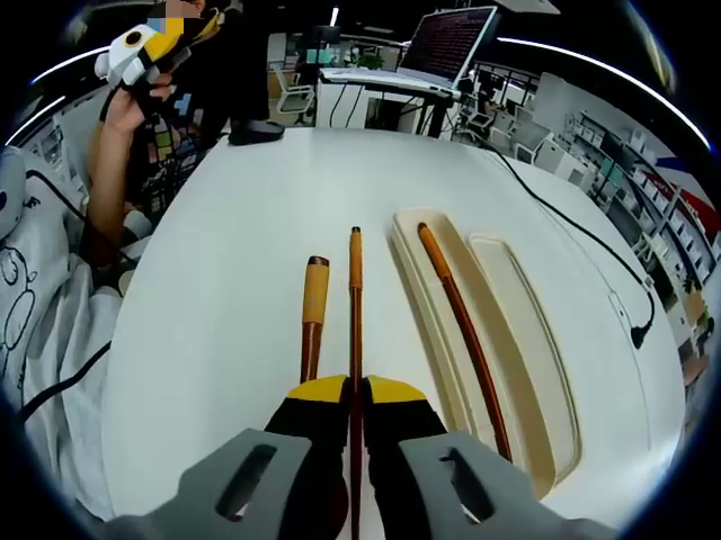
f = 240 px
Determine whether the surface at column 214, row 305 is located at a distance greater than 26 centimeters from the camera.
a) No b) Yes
a)
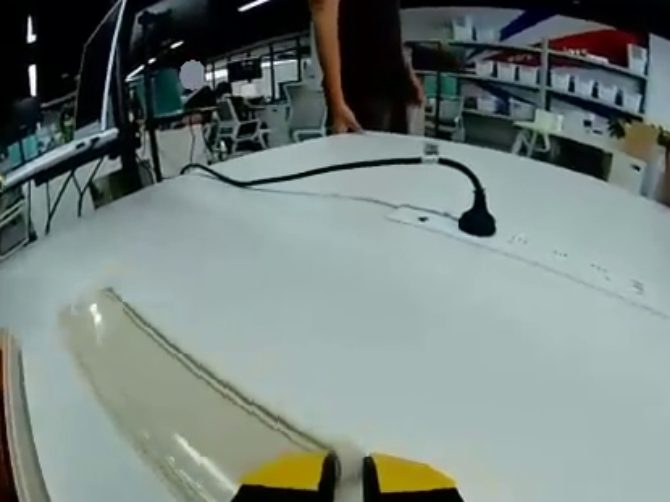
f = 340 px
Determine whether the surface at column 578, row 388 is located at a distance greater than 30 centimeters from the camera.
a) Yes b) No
b)
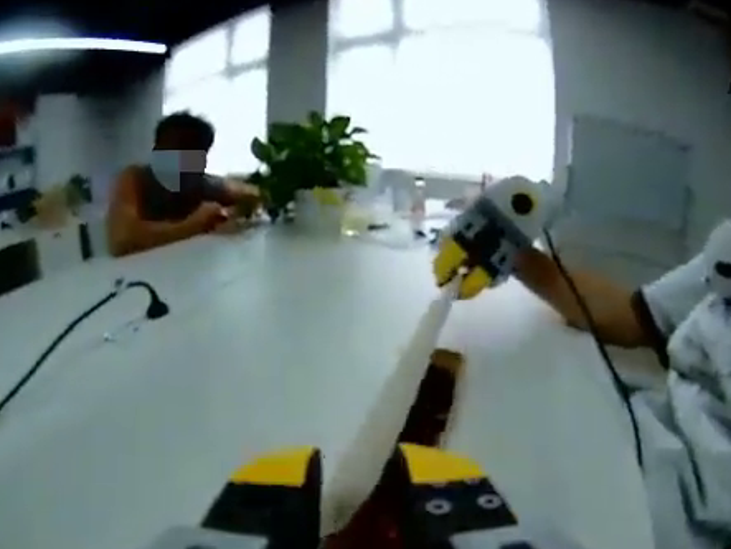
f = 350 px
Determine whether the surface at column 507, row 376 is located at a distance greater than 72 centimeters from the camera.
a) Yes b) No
b)
